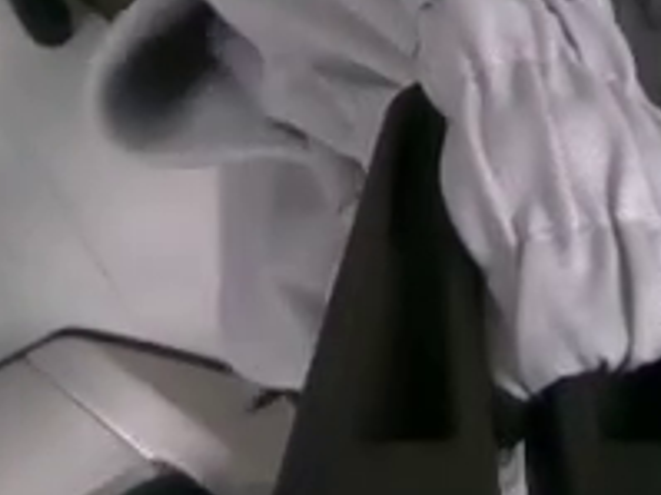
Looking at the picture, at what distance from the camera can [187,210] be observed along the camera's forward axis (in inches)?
38.82

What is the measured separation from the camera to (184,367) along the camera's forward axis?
2.181 ft

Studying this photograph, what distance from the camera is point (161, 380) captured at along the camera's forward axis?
2.152 ft

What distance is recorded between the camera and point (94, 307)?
3.045 ft

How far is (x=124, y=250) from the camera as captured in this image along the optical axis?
95.4 centimetres
